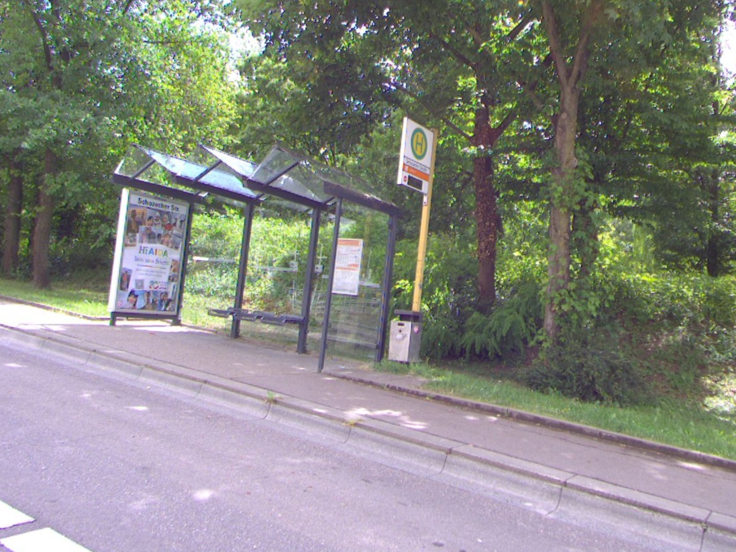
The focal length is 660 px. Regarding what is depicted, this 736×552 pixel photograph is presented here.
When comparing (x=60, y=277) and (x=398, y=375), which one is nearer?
(x=398, y=375)

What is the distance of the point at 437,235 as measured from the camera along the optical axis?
14949 mm

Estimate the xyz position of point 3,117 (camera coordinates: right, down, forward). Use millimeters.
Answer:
(-7409, -3115, 14254)

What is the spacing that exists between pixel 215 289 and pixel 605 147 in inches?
415

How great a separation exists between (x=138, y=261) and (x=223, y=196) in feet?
6.34

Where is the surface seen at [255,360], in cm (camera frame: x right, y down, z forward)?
(-153, 113, 941)

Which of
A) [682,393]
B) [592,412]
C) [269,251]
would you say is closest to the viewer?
[592,412]

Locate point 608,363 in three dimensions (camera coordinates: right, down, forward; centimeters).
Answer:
(350, 123, 935)

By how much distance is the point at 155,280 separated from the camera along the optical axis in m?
12.0

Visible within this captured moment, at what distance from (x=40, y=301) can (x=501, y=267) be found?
32.7ft

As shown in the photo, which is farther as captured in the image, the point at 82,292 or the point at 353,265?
the point at 82,292

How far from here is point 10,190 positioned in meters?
20.1

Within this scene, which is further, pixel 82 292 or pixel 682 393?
pixel 82 292

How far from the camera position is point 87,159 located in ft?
54.2

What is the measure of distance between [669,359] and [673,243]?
9.57 m

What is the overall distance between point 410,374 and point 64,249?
54.2ft

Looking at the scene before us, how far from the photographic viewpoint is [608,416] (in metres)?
7.22

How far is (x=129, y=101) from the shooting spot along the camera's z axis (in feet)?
52.2

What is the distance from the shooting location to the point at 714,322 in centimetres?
1234

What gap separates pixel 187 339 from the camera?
10.8 meters

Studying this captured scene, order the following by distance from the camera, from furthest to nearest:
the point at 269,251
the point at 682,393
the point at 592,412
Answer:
1. the point at 269,251
2. the point at 682,393
3. the point at 592,412

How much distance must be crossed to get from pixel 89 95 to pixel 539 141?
10976 mm

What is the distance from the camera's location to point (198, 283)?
1838cm
